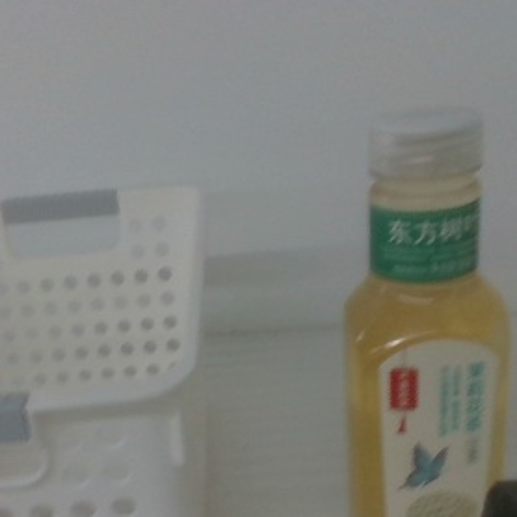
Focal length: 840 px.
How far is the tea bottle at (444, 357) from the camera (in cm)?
30.6
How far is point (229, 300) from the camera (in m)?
0.638
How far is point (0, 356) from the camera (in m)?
0.540
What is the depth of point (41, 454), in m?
0.280
